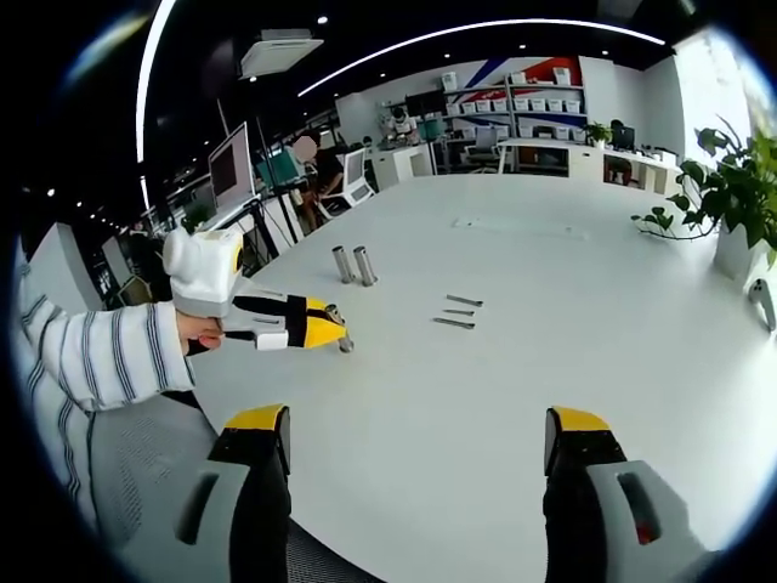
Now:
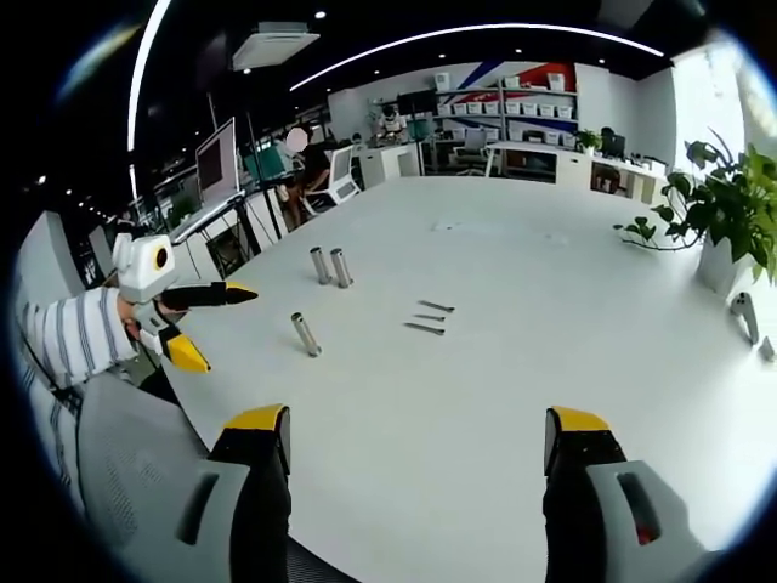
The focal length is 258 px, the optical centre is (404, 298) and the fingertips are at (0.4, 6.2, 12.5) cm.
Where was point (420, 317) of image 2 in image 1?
[449, 312]
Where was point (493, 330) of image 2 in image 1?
[521, 324]
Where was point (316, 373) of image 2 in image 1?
[346, 370]
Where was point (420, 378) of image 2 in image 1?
[452, 373]
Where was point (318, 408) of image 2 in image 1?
[345, 405]
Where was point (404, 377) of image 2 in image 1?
[436, 372]
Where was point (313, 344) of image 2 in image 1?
[346, 339]
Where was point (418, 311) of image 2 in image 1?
[446, 306]
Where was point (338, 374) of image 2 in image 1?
[367, 371]
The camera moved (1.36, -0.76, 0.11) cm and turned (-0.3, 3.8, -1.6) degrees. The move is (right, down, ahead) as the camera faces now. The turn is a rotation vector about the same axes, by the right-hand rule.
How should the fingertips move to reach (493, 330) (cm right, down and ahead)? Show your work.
Same point in image 1: (521, 324)
Lens distortion: small
Without the rotation = (521, 324) rotated by (0.3, -3.8, 1.6) degrees = (500, 325)
Shift in x = 500 − 493 = 7 px, too small to triangulate
Depth ≈ 29.4 cm
Right of the camera ≈ 10.7 cm
Down from the camera ≈ 3.9 cm
Offset = (right, down, depth) − fingertips = (10.7, 3.9, 29.4) − (0.4, 6.2, 12.5) = (10.3, -2.3, 16.9) cm
Between the fingers? no
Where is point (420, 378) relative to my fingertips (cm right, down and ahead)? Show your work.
Same point in image 1: (452, 373)
Lens distortion: too large to triangulate
Depth ≈ 25.9 cm
Right of the camera ≈ 1.7 cm
Down from the camera ≈ 8.3 cm
Offset = (right, down, depth) − fingertips = (1.7, 8.3, 25.9) − (0.4, 6.2, 12.5) = (1.3, 2.1, 13.4) cm
Between the fingers? no
